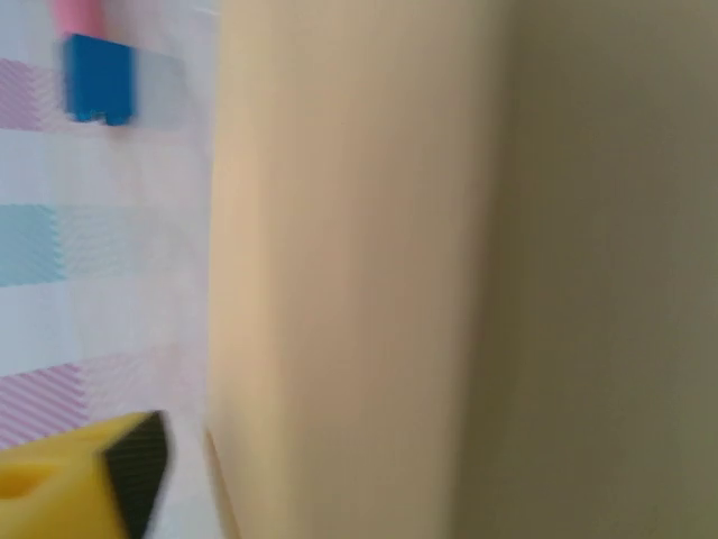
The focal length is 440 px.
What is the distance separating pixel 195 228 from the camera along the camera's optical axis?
0.712 ft

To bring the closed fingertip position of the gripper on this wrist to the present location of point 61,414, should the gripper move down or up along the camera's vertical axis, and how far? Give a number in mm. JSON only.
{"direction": "down", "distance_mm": 109}

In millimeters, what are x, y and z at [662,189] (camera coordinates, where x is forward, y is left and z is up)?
(77, -55, 14)

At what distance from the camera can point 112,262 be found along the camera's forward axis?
31.9cm

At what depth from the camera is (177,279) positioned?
23.7cm

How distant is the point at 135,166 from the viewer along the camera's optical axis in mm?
269

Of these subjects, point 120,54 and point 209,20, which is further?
point 120,54

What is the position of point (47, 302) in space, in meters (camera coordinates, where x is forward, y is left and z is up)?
(0.456, 0.319, -0.033)

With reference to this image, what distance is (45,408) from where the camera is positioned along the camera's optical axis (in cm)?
43.1

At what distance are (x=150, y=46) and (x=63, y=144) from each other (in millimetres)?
216

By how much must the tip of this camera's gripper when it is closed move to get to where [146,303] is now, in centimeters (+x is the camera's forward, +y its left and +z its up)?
(18.3, 13.1, 1.5)

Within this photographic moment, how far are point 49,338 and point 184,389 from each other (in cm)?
29.8

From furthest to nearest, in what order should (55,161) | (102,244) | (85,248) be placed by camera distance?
(55,161) → (85,248) → (102,244)

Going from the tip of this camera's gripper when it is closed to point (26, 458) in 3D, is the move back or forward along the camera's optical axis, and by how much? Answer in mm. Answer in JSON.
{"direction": "back", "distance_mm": 23}

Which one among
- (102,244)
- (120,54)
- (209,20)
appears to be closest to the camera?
(209,20)

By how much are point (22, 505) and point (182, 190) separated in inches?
7.18

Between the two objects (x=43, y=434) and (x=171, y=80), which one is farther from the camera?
(x=43, y=434)

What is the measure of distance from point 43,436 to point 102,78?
361 millimetres

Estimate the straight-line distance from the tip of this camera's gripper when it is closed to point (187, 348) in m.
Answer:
0.170

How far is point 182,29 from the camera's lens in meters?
0.209

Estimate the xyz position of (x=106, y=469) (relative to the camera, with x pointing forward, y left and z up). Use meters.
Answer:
(0.080, 0.045, -0.036)

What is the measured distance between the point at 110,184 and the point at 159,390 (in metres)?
0.148

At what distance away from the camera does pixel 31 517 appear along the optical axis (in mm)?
63

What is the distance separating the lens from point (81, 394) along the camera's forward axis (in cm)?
45.3

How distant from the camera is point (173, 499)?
0.275m

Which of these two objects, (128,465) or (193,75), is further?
(193,75)

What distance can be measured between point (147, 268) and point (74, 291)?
0.195 metres
